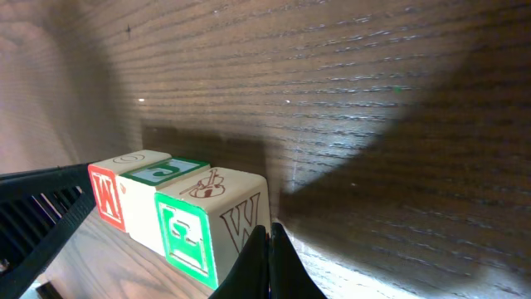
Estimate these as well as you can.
Say how far the tool tip is from the green block at (187, 232). Round it.
Answer:
Roughly 3 cm.
Compute the distance along the gripper's forward axis from the finger tips to the cream block at (142, 218). Round it.
Answer:
That'd be 1 cm.
What's the horizontal offset of the cream block at (142, 218) from the tool tip in this view? Round it.
Answer:
Estimate: 5 cm left.
